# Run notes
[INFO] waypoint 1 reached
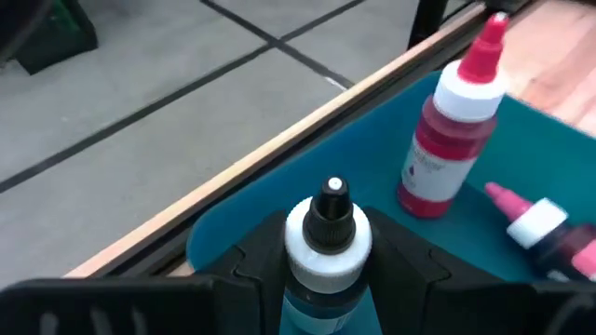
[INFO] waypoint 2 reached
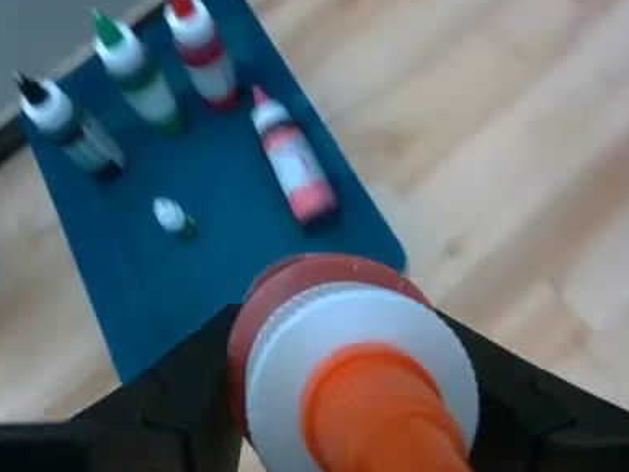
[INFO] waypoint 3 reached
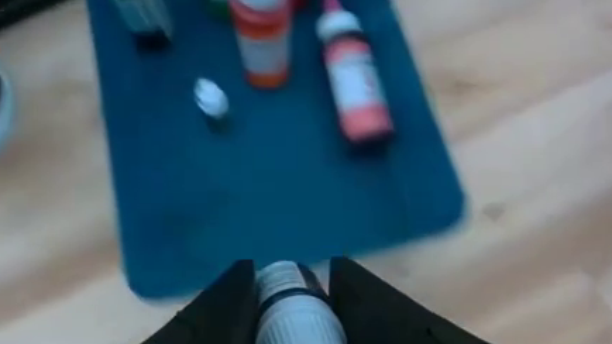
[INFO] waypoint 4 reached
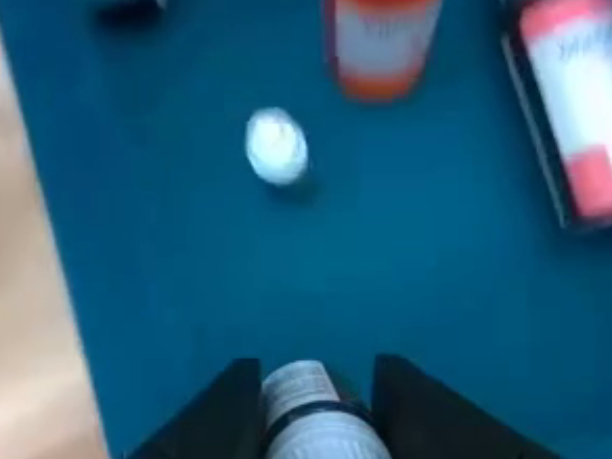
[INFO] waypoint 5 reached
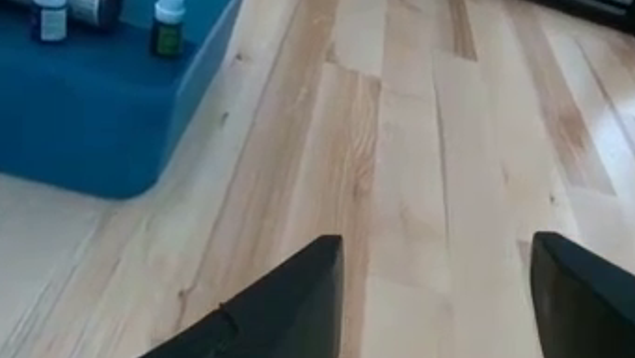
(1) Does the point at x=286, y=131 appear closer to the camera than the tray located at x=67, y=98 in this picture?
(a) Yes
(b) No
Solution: b
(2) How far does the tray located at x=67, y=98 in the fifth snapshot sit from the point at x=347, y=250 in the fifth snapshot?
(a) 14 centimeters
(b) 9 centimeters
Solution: a
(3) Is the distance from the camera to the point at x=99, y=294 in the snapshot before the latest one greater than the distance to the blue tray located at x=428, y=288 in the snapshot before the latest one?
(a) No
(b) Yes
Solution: a
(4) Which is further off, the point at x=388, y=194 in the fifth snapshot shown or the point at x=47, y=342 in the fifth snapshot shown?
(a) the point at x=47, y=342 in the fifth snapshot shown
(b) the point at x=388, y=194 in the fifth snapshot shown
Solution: b
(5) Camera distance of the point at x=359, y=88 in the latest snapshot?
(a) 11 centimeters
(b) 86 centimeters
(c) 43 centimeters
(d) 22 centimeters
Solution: c
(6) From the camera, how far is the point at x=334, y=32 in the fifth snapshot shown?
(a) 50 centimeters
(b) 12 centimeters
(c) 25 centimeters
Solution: a
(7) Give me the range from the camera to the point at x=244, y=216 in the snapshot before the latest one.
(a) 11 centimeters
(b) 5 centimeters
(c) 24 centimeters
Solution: c
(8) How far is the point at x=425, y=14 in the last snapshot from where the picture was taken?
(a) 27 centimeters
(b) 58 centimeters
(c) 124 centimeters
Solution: b
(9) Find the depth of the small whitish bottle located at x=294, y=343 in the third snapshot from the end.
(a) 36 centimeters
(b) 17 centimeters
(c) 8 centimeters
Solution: c
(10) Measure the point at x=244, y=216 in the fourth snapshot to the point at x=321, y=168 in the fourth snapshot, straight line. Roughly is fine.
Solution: 3 centimeters
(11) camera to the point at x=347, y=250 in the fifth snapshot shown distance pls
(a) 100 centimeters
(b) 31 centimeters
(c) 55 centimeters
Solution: b
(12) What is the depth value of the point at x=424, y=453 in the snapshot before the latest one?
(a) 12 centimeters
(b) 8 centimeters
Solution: b
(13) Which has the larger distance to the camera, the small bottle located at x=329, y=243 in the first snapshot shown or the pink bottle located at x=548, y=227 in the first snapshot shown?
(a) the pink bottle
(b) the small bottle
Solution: a
